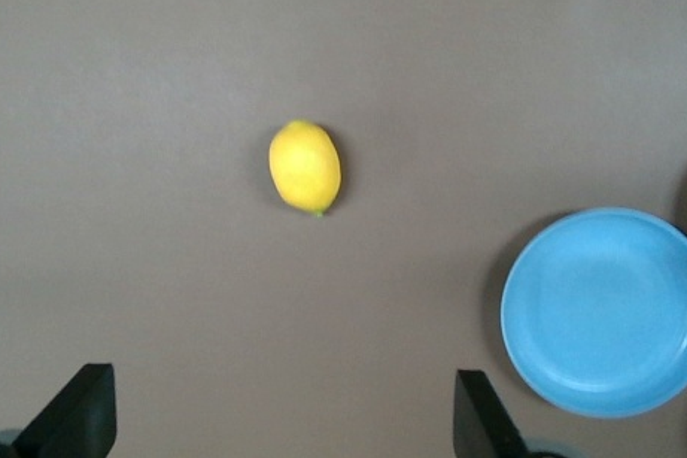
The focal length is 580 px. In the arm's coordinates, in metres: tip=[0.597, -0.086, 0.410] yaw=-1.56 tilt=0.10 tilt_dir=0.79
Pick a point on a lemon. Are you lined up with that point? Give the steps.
Lemon: at (303, 157)
Spot straight below the gripper: (342, 235)
Gap right in the picture ≈ -0.031 m
Gap up in the picture ≈ 0.076 m
Picture right, in the arm's axes = (cos(yaw), sin(yaw)) = (cos(-1.56), sin(-1.56)) = (0.011, -1.000)
Picture up, in the arm's axes = (-sin(yaw), cos(yaw)) = (1.000, 0.011)
Move = gap right · picture right + gap up · picture up = -0.031 · (0.011, -1.000) + 0.076 · (1.000, 0.011) = (0.076, 0.032) m
New position = tip + move = (0.597, -0.086) + (0.076, 0.032) = (0.673, -0.054) m
Length of the move = √(0.076² + 0.032²) = 0.082 m
Lined up (within 0.02 m)? 0.082 ≥ 0.02, so no
